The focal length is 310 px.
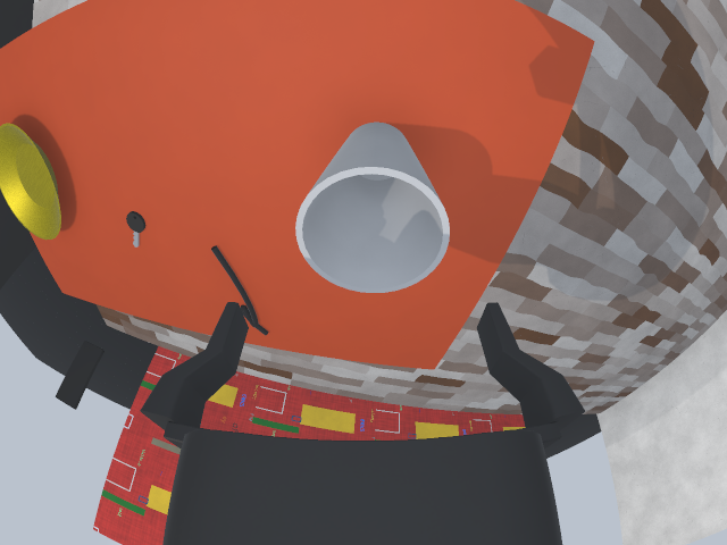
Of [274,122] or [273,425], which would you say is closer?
[274,122]

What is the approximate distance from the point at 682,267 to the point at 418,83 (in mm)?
408

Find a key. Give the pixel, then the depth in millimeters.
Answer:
(135,225), 255 millimeters

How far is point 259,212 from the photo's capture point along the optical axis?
247mm

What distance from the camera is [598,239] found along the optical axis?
0.240 metres

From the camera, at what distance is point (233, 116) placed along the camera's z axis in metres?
0.190

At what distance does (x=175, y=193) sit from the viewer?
235 millimetres

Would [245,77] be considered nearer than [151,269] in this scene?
Yes

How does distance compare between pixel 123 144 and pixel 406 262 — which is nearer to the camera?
pixel 406 262

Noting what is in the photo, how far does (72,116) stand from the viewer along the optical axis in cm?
17.1

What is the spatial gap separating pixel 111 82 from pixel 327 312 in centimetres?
31.2

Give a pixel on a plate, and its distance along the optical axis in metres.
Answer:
(35, 186), 0.214 metres

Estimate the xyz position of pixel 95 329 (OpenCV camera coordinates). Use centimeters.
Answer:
(-221.6, 47.5, 184.8)

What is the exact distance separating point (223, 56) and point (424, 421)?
2.748ft

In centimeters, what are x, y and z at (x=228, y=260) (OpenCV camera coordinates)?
(-13.3, -1.2, 28.6)

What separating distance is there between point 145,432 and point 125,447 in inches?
2.64

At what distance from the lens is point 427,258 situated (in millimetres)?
143

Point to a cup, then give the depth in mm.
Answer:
[373, 216], 190 mm

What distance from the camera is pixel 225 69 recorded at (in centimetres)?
16.6

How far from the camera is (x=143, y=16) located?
127 mm
